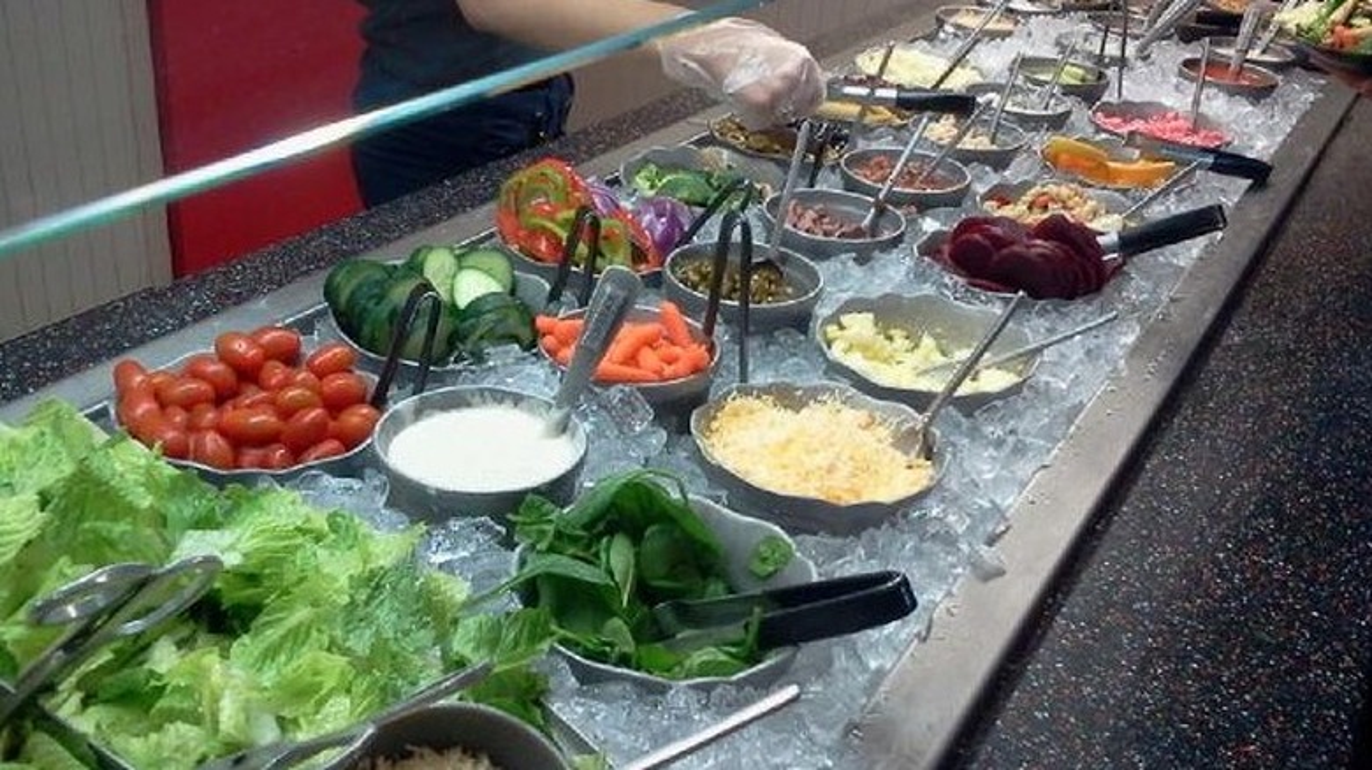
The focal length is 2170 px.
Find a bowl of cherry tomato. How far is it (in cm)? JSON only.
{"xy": [250, 405], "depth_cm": 153.7}
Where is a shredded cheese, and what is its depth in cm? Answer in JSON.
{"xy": [815, 450], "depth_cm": 160.1}
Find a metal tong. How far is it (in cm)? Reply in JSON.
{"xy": [790, 612], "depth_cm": 135.1}
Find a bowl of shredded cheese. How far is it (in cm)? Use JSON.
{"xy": [815, 456], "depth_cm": 159.1}
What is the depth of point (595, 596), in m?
1.39
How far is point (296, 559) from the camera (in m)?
1.34
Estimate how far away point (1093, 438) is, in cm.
171.9
